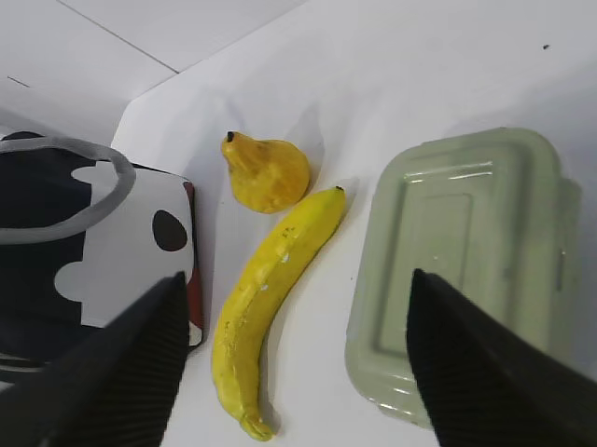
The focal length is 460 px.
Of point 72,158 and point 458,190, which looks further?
point 72,158

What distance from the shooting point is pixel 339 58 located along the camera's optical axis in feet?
1.51

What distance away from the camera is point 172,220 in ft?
1.63

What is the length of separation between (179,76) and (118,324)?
763 mm

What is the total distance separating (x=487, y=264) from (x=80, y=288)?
33.1 centimetres

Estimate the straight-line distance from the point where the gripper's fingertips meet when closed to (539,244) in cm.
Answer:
12.5

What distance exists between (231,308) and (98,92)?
0.77 m

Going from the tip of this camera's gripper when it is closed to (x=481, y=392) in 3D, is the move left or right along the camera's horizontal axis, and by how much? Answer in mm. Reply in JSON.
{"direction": "right", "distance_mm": 32}

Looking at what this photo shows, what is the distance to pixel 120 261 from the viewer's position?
1.394 ft

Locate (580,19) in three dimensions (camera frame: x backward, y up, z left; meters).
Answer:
(-0.287, 0.117, -0.174)

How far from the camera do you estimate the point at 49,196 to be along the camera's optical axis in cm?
41.6

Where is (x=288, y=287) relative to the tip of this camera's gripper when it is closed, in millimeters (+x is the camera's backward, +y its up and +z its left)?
(-251, -41, 9)

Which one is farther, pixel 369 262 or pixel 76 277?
pixel 76 277

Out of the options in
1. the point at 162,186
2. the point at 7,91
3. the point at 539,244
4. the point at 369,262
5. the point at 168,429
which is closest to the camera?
the point at 539,244

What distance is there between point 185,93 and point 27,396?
720 millimetres

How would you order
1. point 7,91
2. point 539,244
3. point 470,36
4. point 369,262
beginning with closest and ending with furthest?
point 539,244 < point 369,262 < point 470,36 < point 7,91

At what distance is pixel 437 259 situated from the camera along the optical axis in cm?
22.4

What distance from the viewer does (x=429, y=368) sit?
0.10m

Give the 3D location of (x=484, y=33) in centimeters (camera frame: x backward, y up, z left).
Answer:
(-33.8, 12.7, -13.5)

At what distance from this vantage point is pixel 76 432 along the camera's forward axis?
63mm

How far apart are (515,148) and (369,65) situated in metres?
0.23

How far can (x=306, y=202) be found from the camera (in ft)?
1.18

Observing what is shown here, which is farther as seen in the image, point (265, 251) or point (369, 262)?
point (265, 251)

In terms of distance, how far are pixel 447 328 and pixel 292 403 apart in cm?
26.9

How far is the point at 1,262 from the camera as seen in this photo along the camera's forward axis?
0.36m

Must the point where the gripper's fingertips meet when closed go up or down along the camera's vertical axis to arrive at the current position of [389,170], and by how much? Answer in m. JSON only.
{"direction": "up", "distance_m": 0.046}

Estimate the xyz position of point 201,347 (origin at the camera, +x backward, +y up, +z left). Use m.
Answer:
(-0.442, -0.137, 0.096)
